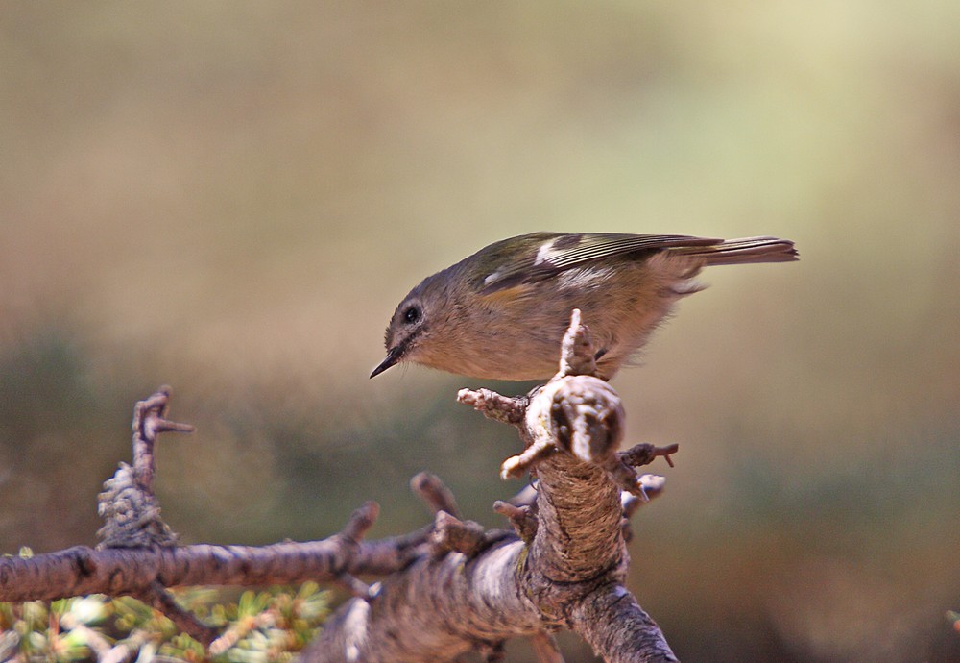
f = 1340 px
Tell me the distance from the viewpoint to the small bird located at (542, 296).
26.7 centimetres

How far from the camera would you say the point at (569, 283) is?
27.0 centimetres

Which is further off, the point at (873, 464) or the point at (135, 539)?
the point at (873, 464)

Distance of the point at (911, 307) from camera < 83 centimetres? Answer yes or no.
yes

